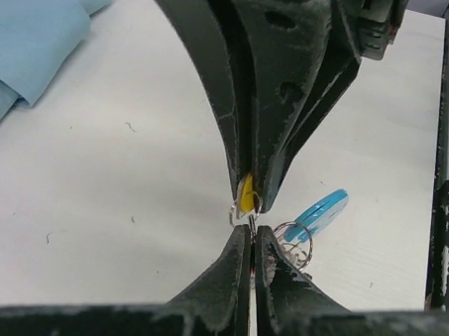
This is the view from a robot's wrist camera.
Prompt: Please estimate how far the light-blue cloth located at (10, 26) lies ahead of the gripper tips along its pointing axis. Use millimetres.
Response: 307 millimetres

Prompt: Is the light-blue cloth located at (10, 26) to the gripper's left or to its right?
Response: left

